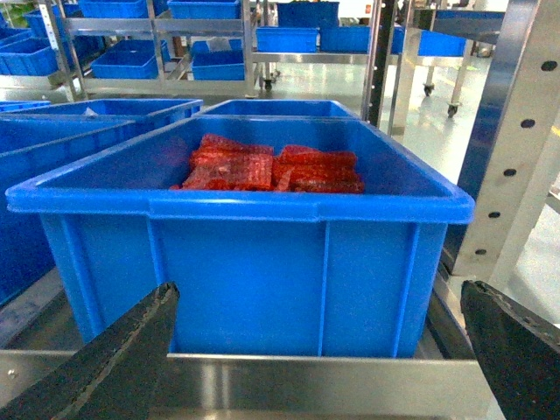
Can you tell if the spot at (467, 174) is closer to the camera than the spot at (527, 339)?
No.

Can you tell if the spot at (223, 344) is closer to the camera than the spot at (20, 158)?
Yes.

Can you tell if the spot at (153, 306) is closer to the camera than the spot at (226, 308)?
Yes.

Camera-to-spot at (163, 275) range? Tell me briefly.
28.8 cm, roughly.

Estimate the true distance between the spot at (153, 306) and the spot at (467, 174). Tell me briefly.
38.0 cm or so.

